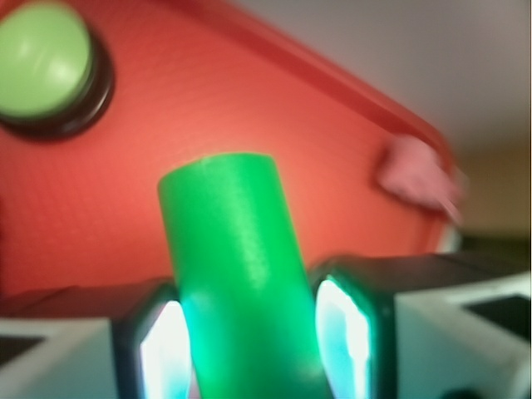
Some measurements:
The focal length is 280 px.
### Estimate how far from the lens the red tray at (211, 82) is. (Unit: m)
0.202 m.

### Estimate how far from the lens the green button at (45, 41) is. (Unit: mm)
148 mm.

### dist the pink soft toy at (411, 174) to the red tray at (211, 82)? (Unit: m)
0.169 m.

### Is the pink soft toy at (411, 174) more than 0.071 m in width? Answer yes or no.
No.

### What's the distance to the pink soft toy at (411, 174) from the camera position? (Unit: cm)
21.0 cm.

